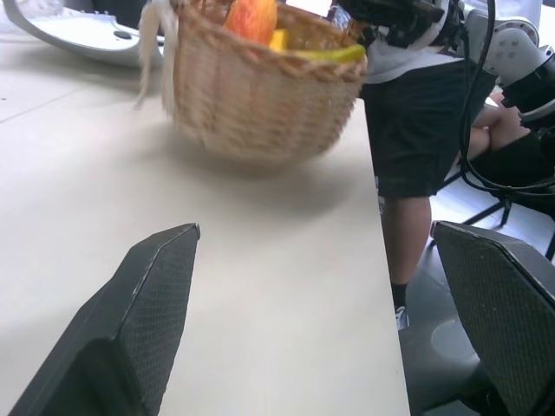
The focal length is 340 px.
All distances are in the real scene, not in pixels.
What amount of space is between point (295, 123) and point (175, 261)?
0.722 feet

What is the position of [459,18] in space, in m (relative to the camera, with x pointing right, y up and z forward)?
(0.177, 0.186, 0.328)

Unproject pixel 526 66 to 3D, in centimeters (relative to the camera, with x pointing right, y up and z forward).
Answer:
(25.0, 14.4, 33.9)

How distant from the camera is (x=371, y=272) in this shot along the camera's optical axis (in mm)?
280

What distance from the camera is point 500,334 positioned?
0.071 metres

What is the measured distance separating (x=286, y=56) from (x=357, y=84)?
0.080m

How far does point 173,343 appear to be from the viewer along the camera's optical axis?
0.078 meters

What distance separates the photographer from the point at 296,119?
0.279 meters

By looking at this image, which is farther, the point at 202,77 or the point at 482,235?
the point at 202,77

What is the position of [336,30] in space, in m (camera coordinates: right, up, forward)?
(0.062, 0.190, 0.361)

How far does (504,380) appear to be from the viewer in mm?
70

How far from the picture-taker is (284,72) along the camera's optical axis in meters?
0.247

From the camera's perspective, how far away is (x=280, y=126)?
281 millimetres

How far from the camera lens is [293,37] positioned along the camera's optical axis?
1.284 ft

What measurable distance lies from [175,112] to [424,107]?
2.520ft

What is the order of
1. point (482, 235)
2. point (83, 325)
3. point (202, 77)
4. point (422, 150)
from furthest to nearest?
point (422, 150), point (202, 77), point (482, 235), point (83, 325)

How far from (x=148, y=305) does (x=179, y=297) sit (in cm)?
1.9

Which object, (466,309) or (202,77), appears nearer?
(466,309)

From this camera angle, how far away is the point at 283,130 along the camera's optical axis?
284mm

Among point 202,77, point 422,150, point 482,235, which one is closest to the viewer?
point 482,235

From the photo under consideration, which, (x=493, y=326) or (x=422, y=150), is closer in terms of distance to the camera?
(x=493, y=326)

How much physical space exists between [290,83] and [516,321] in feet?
0.736

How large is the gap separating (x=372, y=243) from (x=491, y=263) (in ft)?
0.792
